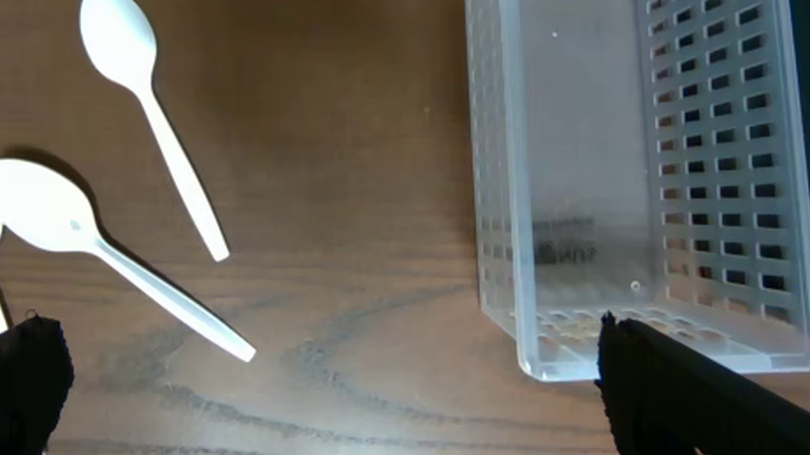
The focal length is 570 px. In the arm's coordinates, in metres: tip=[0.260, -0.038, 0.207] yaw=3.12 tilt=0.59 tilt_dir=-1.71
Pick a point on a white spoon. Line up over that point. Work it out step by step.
White spoon: pixel (44, 206)
Where the gripper would land: (293, 262)
Error right in the image ≈ -0.132 m
Error up in the image ≈ 0.029 m
Image right, in the arm's axes = (cos(yaw), sin(yaw)) = (cos(3.12), sin(3.12)) = (-1.000, 0.022)
Image up, in the arm's axes = (-sin(yaw), cos(yaw)) = (-0.022, -1.000)
Move = error right × image right + error up × image up = -0.132 × (-1.000, 0.022) + 0.029 × (-0.022, -1.000) = (0.131, -0.032) m
Goal = tip + move = (0.260, -0.038) + (0.131, -0.032) = (0.391, -0.070) m
Length of the move = √(0.131² + (-0.032)²) = 0.135 m
Already lined up (within 0.02 m)? 0.135 ≥ 0.02, so no
